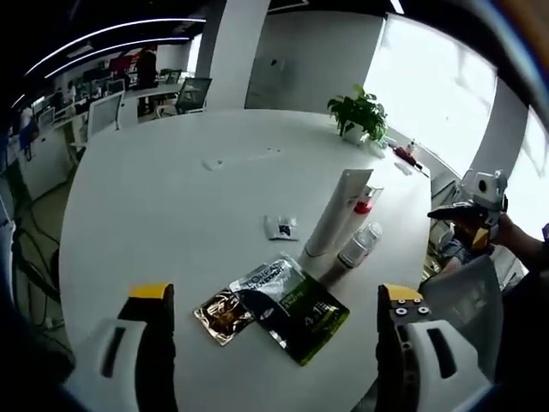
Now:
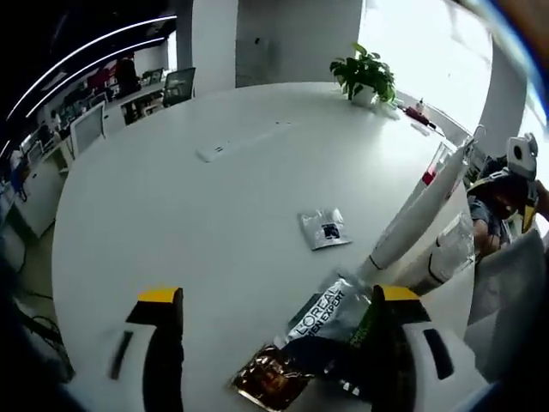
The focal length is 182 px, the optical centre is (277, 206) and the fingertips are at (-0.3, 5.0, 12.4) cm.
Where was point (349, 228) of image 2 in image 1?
[300, 233]
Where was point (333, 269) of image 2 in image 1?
[279, 252]
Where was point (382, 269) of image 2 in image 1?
[311, 255]
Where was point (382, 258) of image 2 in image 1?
[313, 249]
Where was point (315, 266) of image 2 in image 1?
[267, 248]
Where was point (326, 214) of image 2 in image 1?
[284, 219]
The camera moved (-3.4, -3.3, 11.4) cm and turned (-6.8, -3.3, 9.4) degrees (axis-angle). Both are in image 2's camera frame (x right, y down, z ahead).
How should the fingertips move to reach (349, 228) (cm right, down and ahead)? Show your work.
Match in image 1: (300, 233)
Lens distortion: too large to triangulate
Depth by eye ≈ 23.9 cm
Right of the camera ≈ 10.0 cm
Down from the camera ≈ 3.1 cm
Offset = (right, down, depth) − fingertips = (10.0, 3.1, 23.9) − (-0.3, 5.0, 12.4) = (10.3, -1.9, 11.5) cm
Between the fingers? no
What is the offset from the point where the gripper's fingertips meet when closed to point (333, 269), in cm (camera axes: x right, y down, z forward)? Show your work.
Match in image 1: (279, 252)
Lens distortion: too large to triangulate
Depth by eye ≈ 19.8 cm
Right of the camera ≈ 6.5 cm
Down from the camera ≈ 7.4 cm
Offset = (right, down, depth) − fingertips = (6.5, 7.4, 19.8) − (-0.3, 5.0, 12.4) = (6.8, 2.4, 7.4) cm
Between the fingers? no
